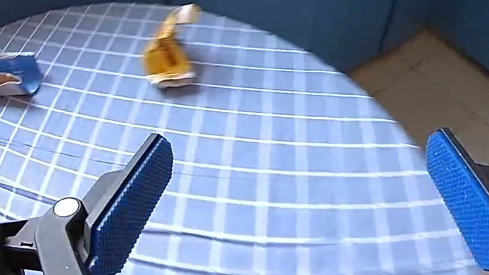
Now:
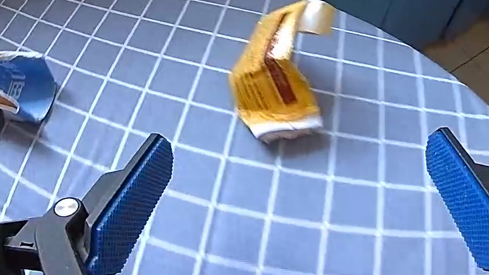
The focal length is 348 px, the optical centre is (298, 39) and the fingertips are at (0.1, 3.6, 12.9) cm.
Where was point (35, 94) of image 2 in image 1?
[30, 79]
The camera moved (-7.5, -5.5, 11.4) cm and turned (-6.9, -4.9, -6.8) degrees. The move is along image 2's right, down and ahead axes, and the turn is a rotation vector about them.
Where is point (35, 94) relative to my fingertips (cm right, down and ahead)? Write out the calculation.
Same point in image 1: (30, 79)
Lens distortion: too large to triangulate
Depth ≈ 15.9 cm
Right of the camera ≈ -15.5 cm
Down from the camera ≈ 3.2 cm
Offset = (right, down, depth) - fingertips = (-15.5, 3.2, 15.9) - (0.1, 3.6, 12.9) = (-15.6, -0.4, 3.0) cm
Is that point where the fingertips would close? no
